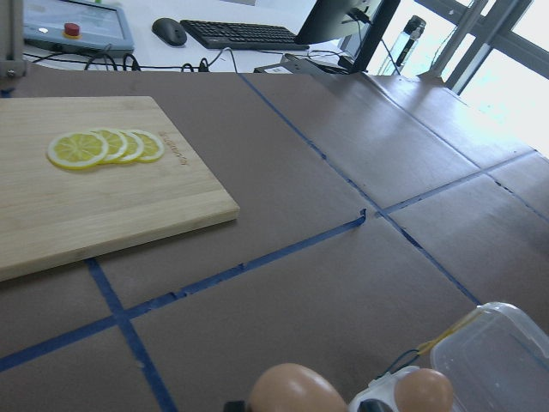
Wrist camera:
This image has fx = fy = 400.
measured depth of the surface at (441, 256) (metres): 0.570
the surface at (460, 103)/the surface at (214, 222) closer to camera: surface at (214, 222)
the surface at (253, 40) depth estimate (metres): 1.278
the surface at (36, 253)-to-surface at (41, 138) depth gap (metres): 0.092
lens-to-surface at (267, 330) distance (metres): 0.365
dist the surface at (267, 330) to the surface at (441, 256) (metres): 0.322
